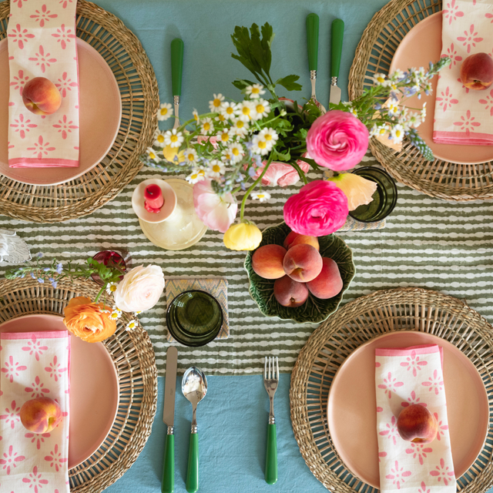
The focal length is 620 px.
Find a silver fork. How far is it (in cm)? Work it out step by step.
Position in the image: (271, 425)
Endpoints: (270, 357), (271, 483)
Size in pixels = sqrt((271 - 270)^2 + (483 - 357)^2) = 126 px
Actual size: about 20.6 cm
Depth = focal length * actual size / size in pixels = 620 * 20.6 / 126 = 101.4 cm
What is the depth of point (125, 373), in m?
1.007
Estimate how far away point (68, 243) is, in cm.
100.9
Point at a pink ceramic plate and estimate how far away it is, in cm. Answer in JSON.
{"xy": [83, 390], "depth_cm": 100.7}
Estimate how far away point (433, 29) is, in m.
0.999
